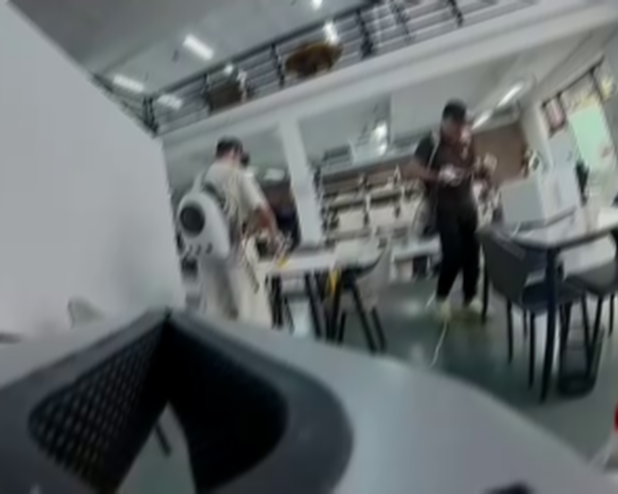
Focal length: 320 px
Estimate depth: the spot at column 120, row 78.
approximately 5.44 m
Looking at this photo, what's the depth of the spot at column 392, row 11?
approximately 3.67 m
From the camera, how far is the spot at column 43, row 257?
approximately 1.38 m
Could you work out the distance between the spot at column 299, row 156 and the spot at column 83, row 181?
approximately 2.80 m
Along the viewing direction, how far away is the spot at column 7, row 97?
approximately 1.09 m
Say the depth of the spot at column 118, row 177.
approximately 2.09 m
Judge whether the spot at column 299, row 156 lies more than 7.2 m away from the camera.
no
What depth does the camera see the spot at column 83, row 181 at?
approximately 1.71 m
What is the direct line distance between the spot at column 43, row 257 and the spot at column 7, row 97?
approximately 0.99 m
